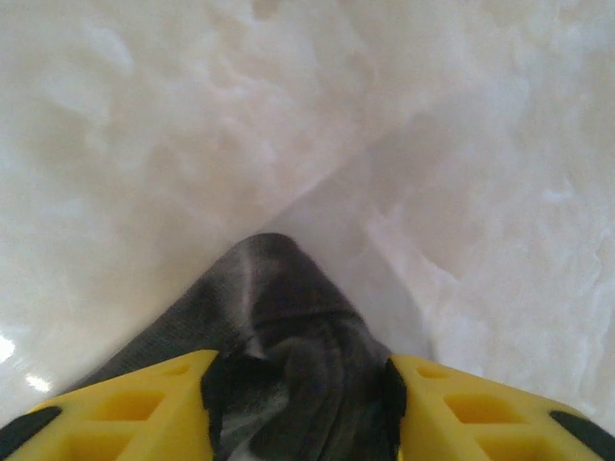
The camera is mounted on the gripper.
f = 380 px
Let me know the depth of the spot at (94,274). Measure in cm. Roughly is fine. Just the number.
10

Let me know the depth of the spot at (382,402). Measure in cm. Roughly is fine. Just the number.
9

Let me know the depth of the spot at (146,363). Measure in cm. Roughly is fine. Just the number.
11

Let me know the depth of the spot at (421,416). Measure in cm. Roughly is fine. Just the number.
7

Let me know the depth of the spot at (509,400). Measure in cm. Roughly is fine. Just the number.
7

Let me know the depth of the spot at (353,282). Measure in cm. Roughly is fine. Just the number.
13

